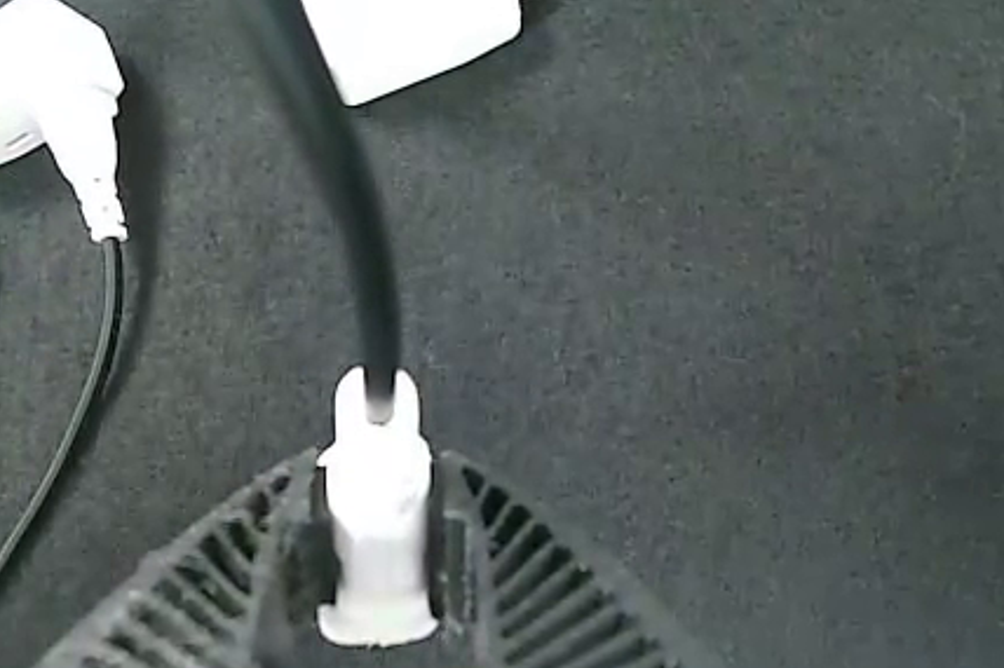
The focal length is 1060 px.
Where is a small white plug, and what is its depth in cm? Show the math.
Pixel: (378, 465)
Edge pixels: (329, 507), (425, 507)
Span in the image = 425 - 329 = 96 px
True span ≈ 1.2 cm
Depth = focal length · true span / span in the image = 1060 · 1.2 / 96 = 13.2 cm
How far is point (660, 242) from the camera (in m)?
0.248
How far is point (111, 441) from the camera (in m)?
0.257
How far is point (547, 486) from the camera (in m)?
0.237
